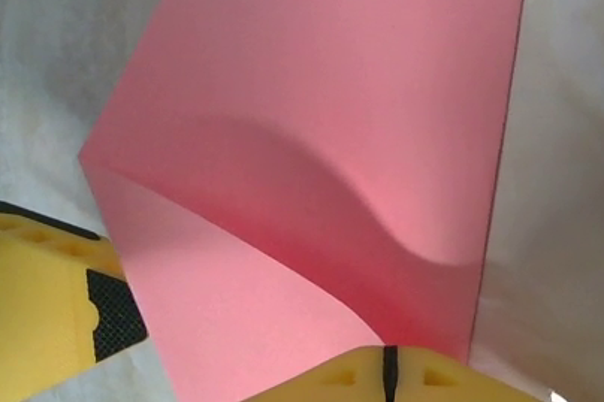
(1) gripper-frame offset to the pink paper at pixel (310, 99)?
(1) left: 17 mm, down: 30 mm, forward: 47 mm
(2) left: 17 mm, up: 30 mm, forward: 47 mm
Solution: 2
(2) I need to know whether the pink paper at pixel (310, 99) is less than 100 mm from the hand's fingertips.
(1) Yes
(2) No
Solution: 1
